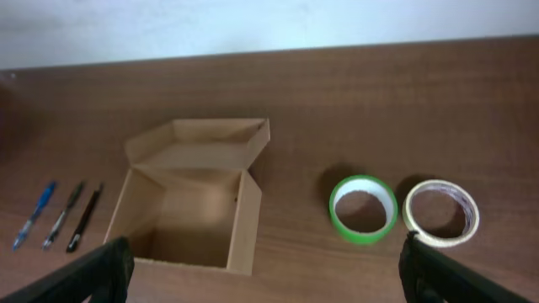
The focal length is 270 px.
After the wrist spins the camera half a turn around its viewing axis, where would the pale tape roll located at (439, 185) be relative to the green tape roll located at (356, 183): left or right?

Left

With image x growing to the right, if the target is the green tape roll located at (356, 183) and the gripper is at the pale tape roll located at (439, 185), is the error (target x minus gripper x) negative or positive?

Negative

